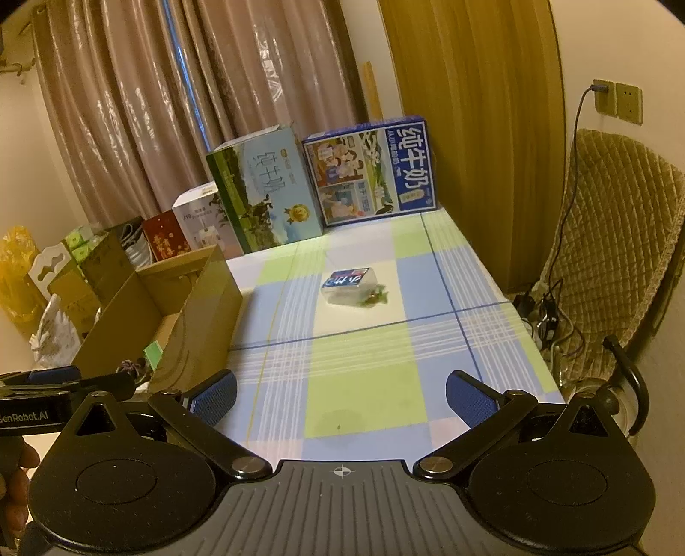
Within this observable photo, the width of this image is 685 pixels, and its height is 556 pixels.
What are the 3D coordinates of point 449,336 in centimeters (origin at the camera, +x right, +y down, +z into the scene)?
(15.4, 5.6, 43.4)

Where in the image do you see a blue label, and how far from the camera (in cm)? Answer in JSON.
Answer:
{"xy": [349, 280], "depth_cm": 51.8}

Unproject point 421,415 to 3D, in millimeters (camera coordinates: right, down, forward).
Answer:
(95, 139, 348)

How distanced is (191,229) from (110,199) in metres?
1.446

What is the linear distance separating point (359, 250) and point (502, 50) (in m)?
0.669

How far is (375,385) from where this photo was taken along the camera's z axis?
0.400 meters

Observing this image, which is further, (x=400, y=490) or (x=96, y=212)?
(x=96, y=212)

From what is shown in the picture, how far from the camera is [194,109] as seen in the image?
128.9 cm

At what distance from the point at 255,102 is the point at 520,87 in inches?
48.27

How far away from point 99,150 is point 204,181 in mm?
775

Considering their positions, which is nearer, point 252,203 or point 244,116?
point 252,203

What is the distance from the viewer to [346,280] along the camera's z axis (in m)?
0.522

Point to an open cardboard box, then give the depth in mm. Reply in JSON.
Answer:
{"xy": [201, 300], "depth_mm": 456}

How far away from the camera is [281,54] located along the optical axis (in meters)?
1.179

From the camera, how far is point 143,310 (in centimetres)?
57.6

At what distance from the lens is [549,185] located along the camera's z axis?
79.9cm

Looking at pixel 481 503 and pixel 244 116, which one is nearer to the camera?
pixel 481 503

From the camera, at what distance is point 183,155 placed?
143.3 cm

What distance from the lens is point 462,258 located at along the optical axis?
56.6 cm
